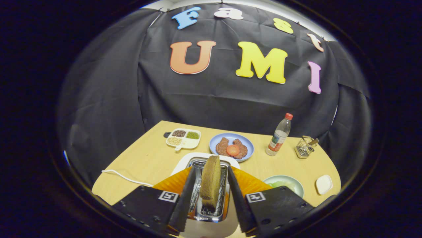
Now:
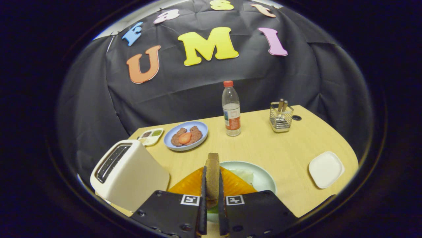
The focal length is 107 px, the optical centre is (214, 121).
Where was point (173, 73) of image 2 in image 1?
[221, 77]
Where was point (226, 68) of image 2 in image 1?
[270, 91]
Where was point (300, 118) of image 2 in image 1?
[312, 149]
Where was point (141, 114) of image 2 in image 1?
[168, 106]
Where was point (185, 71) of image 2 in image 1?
[234, 79]
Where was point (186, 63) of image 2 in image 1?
[237, 72]
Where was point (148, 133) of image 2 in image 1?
[181, 132]
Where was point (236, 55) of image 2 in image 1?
[283, 82]
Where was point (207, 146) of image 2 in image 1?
[253, 161]
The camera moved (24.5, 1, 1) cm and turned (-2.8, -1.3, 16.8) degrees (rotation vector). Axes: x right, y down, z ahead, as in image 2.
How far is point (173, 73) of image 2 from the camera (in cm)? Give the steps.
Match in image 1: (221, 77)
Lens distortion: too large to triangulate
Depth ≈ 61.8 cm
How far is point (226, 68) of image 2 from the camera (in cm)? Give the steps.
Match in image 1: (270, 91)
Lens distortion: too large to triangulate
Depth ≈ 60.2 cm
